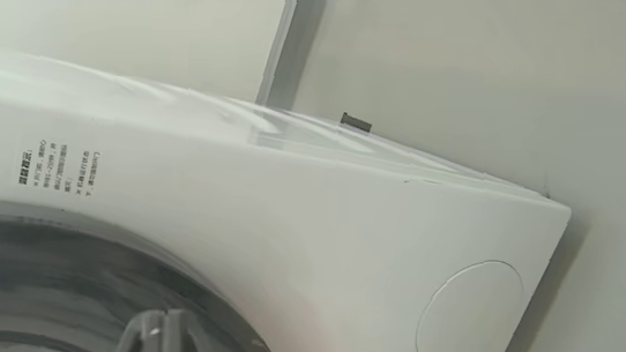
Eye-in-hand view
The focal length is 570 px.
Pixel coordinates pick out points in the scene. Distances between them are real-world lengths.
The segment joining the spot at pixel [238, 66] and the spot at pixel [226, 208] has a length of 26 inches.
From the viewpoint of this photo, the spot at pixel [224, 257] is 16 inches away.
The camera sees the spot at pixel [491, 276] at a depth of 21 inches.
